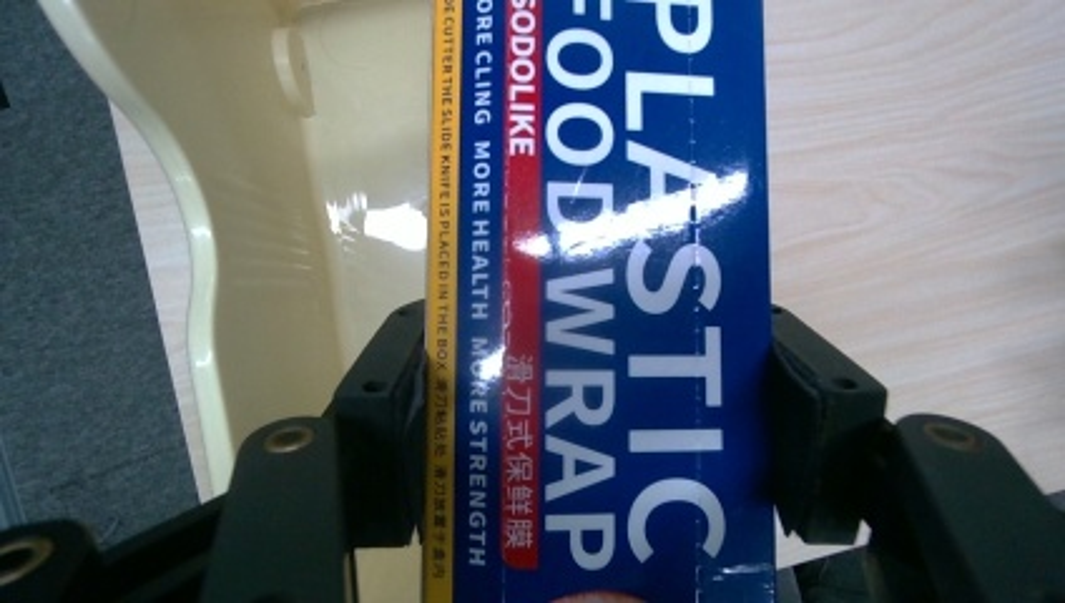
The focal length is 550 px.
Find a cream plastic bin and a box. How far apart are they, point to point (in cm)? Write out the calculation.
Cream plastic bin: pixel (267, 91), depth ≈ 29.9 cm
Box: pixel (596, 330), depth ≈ 8.4 cm
Difference across the image ≈ 19.7 cm
Depth difference = 29.9 - 8.4 = 21.5 cm
Distance = √(difference across the image² + depth difference²) = √(19.7² + 21.5²) = 29.2 cm
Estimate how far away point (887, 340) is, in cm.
39.7
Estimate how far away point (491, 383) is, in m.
0.083
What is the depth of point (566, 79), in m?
0.088
